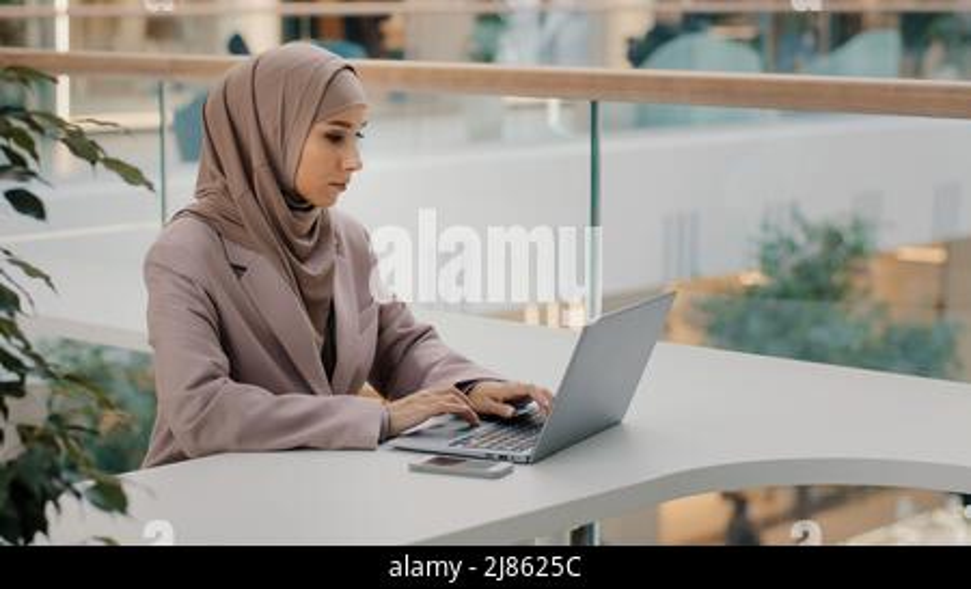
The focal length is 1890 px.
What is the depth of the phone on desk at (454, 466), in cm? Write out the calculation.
Edges: (411, 463), (511, 472)
Actual span ~ 12.2 cm
Span in the image = sqrt((511 - 411)**2 + (472 - 463)**2) = 100 px
Depth = focal length * actual span / span in the image = 1890 * 12.2 / 100 = 230.6 cm
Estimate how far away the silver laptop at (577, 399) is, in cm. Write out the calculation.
Edges: (409, 450), (674, 295)
Actual span ~ 39.3 cm
Span in the image = sqrt((674 - 409)**2 + (450 - 295)**2) = 307 px
Depth = focal length * actual span / span in the image = 1890 * 39.3 / 307 = 241.9 cm
